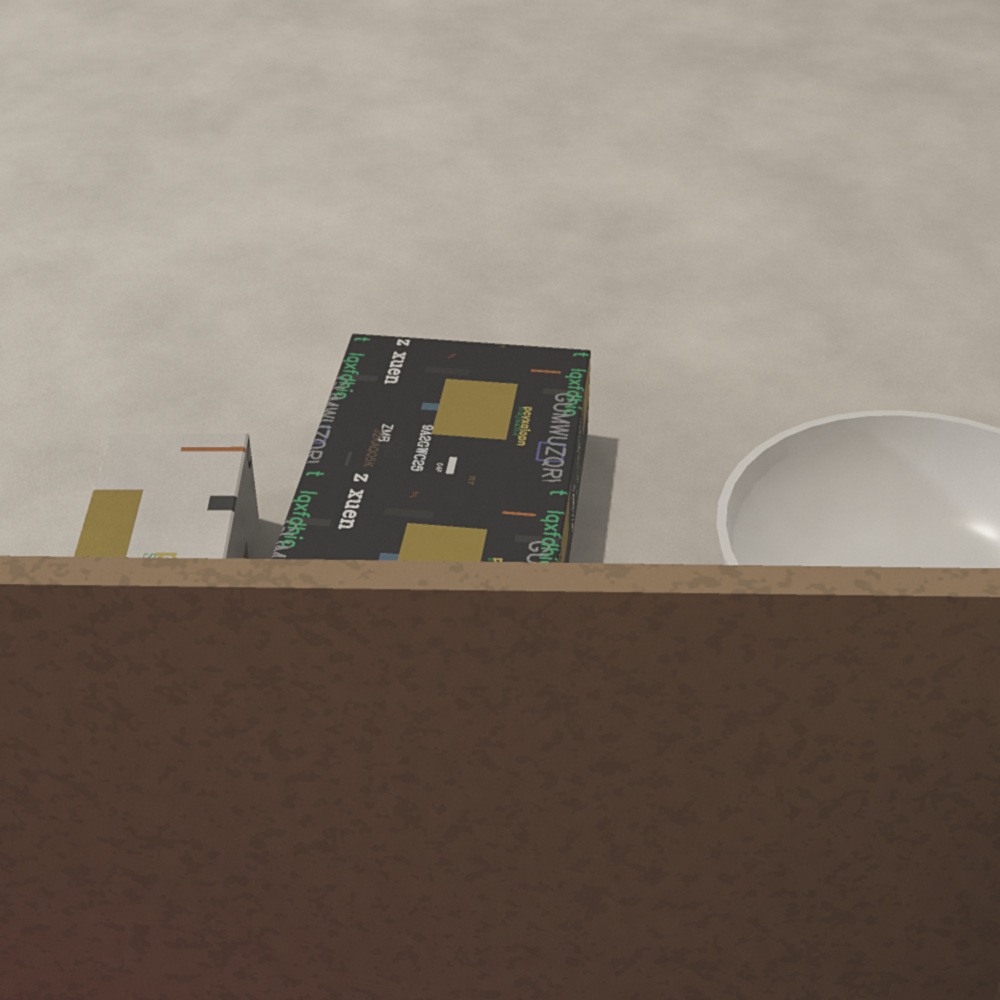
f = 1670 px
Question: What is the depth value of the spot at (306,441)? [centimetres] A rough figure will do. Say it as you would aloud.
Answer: sixty-two centimetres

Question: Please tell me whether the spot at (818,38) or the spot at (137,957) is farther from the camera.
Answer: the spot at (818,38)

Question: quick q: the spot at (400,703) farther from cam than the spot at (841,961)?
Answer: no

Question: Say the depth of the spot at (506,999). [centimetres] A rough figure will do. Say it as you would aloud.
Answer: twenty-nine centimetres

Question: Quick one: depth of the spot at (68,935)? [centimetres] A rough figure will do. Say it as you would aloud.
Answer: twenty-eight centimetres

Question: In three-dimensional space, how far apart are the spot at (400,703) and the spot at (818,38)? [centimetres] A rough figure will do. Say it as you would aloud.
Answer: seventy-four centimetres

